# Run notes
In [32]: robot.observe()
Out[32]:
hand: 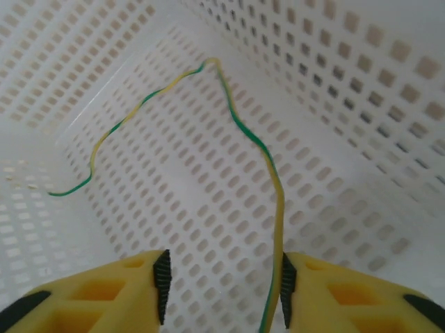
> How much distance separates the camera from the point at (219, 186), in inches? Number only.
7.9
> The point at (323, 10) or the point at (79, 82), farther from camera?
point at (79, 82)
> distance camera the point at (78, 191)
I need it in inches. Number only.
10.0
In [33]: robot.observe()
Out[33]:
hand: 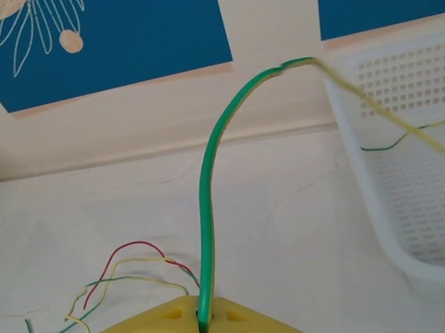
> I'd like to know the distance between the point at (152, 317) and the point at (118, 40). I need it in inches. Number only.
20.5
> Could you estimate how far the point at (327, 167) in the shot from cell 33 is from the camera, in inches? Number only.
20.0
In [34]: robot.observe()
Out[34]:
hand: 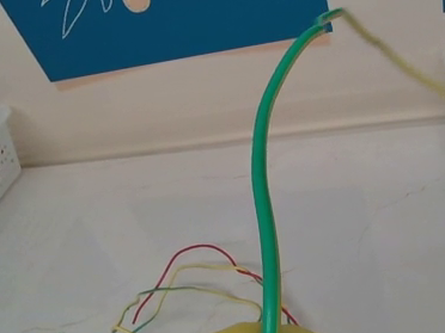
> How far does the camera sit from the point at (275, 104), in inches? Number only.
25.1
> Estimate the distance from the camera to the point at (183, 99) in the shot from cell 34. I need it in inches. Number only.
26.4
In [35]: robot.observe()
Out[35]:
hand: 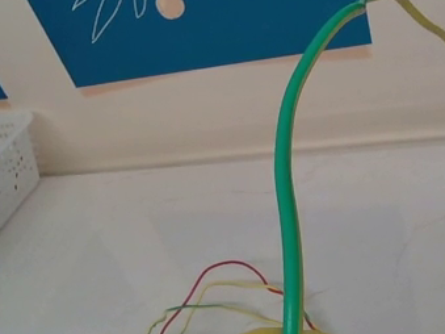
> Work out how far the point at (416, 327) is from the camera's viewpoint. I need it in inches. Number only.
16.5
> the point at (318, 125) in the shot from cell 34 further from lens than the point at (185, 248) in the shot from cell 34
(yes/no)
Yes.
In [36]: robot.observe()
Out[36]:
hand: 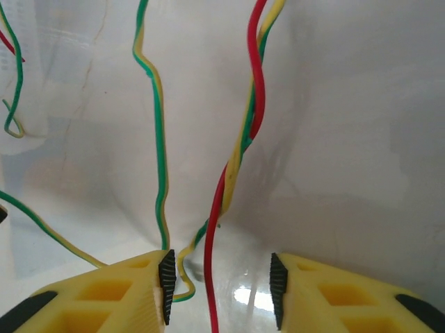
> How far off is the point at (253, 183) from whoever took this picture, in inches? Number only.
3.8
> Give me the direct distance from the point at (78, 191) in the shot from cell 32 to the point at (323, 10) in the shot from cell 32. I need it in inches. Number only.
9.6
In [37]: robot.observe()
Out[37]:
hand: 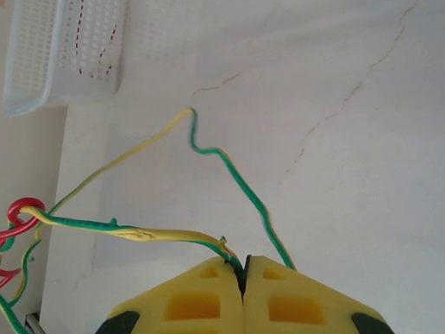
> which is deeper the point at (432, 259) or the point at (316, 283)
point at (432, 259)
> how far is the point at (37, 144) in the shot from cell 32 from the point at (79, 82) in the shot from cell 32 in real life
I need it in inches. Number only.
3.0
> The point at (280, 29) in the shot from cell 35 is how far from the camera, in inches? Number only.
23.6
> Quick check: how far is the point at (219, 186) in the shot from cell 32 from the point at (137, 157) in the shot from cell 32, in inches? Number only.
3.3
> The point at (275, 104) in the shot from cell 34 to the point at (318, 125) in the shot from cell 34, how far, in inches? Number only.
2.6
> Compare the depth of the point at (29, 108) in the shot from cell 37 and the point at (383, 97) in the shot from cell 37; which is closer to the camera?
point at (383, 97) in the shot from cell 37
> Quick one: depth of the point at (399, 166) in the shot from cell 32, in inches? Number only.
5.2
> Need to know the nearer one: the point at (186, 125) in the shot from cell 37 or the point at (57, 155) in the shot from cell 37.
point at (186, 125) in the shot from cell 37
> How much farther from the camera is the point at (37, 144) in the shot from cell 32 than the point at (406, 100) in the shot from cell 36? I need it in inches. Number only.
7.9
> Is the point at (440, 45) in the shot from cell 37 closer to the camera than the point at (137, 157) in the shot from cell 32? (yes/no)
Yes.
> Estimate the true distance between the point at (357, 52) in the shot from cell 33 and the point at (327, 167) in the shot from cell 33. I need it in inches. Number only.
6.3
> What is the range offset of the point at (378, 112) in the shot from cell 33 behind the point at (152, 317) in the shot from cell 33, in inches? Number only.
18.0
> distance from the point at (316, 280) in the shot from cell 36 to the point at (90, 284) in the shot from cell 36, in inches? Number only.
2.3
